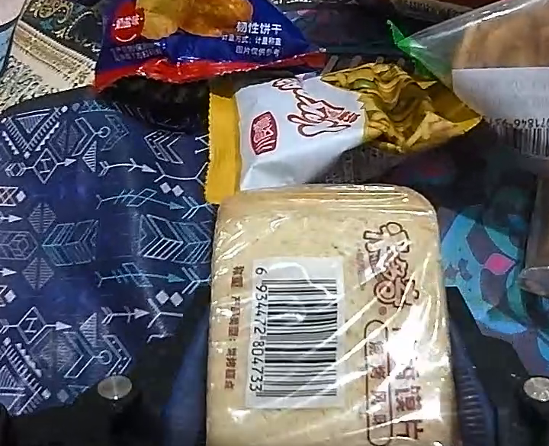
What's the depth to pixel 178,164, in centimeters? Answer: 16.7
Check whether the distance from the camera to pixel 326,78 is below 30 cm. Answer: Yes.
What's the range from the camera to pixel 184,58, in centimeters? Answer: 15.5
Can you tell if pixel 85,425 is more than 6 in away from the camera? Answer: No.
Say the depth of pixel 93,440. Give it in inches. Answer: 2.7
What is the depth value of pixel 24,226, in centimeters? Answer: 15.8
